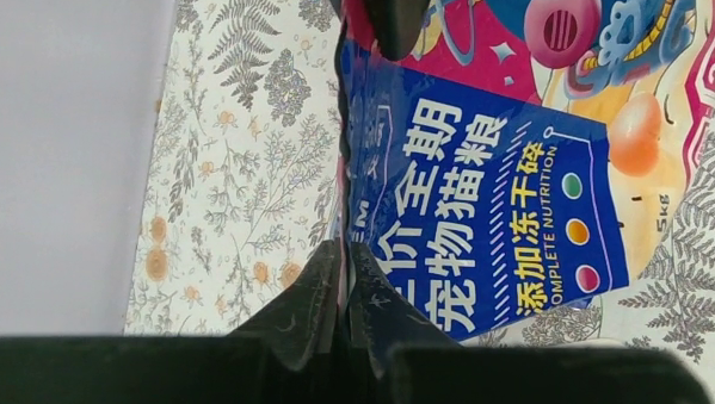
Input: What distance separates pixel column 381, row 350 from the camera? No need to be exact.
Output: about 7 cm
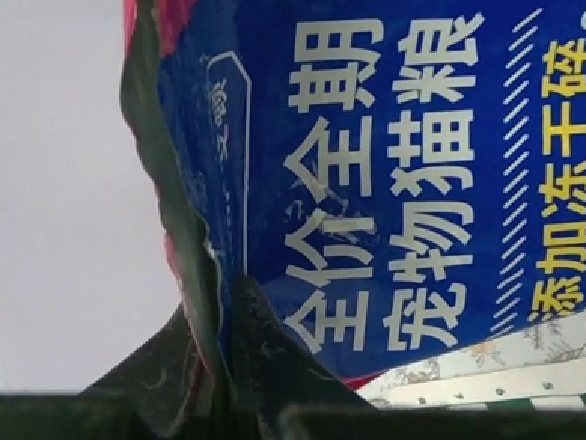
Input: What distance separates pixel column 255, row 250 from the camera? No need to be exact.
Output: about 15 cm
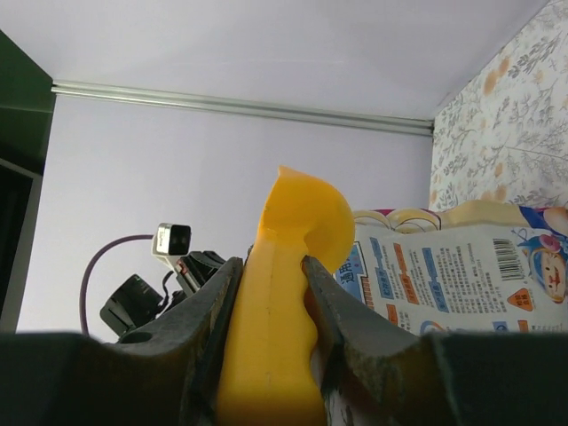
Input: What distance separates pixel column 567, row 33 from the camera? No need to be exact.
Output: about 46 cm
